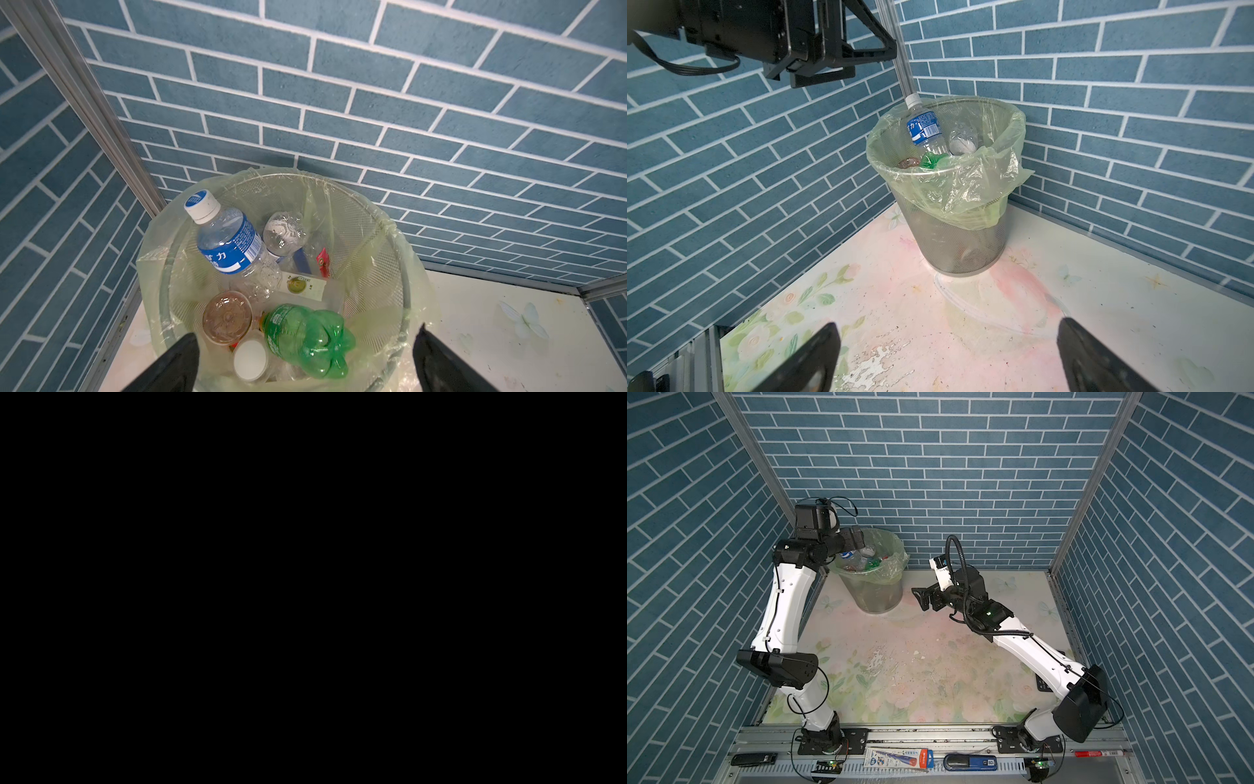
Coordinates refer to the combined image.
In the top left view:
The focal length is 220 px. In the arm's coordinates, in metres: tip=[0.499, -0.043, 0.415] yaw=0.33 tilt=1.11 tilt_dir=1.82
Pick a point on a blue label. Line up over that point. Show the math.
Blue label: pixel (232, 244)
Going straight down, the gripper lands at: (274, 371)
Error right in the image: about -0.060 m
Error up in the image: about 0.107 m
Image right, in the arm's axes = (cos(yaw), sin(yaw)) = (cos(0.33), sin(0.33)) = (0.946, 0.324)
Image up, in the arm's axes = (-sin(yaw), cos(yaw)) = (-0.324, 0.946)
Move = error right * image right + error up * image up = -0.060 * (0.946, 0.324) + 0.107 * (-0.324, 0.946) = (-0.091, 0.082) m
Target = tip + move = (0.499, -0.043) + (-0.091, 0.082) = (0.408, 0.039) m
Length of the move = sqrt((-0.091)^2 + 0.082^2) = 0.122 m
Lined up already (within 0.02 m)? 0.122 >= 0.02, so no
